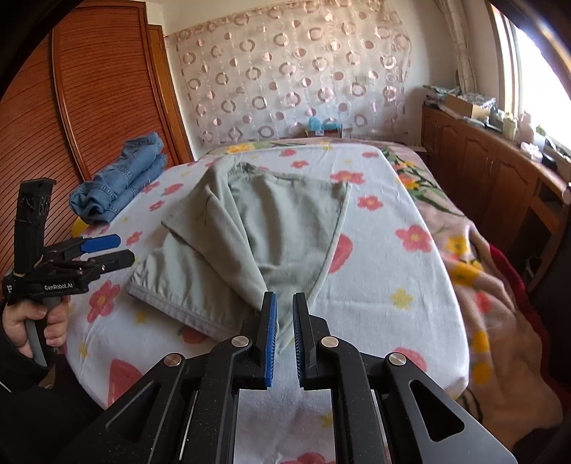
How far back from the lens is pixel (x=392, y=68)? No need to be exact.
approximately 113 cm
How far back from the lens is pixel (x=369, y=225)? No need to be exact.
approximately 20 cm
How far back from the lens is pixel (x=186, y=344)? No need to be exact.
approximately 14 cm
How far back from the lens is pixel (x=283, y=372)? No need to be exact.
approximately 12 cm
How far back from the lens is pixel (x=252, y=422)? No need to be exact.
approximately 10 cm
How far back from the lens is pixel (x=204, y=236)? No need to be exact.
approximately 19 cm
